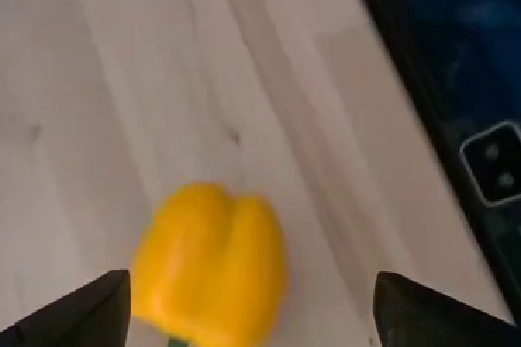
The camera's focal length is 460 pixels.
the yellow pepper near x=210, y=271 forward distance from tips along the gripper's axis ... 77mm
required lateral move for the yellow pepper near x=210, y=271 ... left
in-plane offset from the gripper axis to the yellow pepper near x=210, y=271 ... left by 12mm, then down by 34mm
